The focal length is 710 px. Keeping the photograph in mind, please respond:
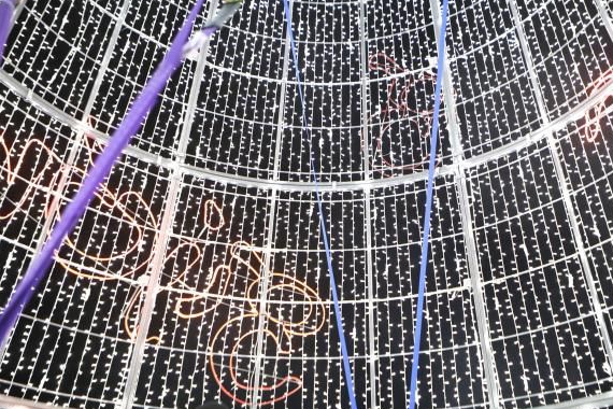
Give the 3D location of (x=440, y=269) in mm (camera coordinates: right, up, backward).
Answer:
(2693, -1305, -14130)

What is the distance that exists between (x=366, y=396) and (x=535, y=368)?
3.34 m

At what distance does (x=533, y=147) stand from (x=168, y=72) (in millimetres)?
10188

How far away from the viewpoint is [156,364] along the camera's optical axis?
45.6ft

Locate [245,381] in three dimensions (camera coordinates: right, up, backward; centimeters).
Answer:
(-116, -346, -1420)

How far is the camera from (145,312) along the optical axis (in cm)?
1400

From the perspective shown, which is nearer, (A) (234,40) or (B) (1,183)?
(B) (1,183)

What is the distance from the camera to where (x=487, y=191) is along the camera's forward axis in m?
14.0

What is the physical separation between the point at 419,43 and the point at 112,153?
12.9 m

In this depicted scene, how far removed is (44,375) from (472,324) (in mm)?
7639

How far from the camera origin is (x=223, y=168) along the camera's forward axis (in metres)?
15.5

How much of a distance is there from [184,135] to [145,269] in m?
2.96

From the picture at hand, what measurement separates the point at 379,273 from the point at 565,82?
533 centimetres

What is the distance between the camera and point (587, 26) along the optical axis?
13.0 metres

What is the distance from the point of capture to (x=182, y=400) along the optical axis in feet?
45.1

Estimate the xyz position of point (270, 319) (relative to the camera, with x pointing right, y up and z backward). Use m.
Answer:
(-0.71, -2.33, -14.69)

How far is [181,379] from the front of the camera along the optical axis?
45.7 ft

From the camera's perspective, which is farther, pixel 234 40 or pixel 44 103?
pixel 234 40

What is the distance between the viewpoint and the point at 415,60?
631 inches

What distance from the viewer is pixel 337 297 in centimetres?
1465

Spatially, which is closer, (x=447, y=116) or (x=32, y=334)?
(x=32, y=334)
